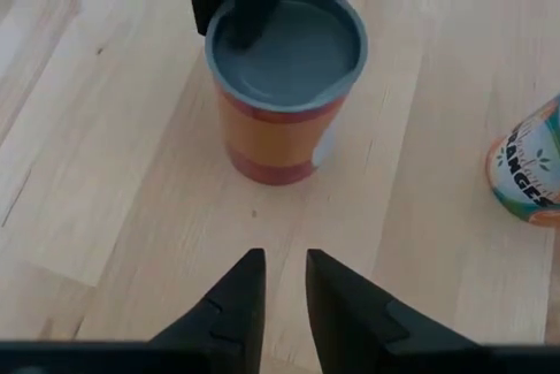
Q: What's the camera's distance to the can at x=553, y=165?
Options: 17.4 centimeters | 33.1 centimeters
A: 17.4 centimeters
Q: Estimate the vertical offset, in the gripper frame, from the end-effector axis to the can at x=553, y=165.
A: Up by 1.3 centimeters.
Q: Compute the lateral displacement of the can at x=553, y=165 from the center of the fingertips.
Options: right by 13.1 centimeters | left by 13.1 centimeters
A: right by 13.1 centimeters
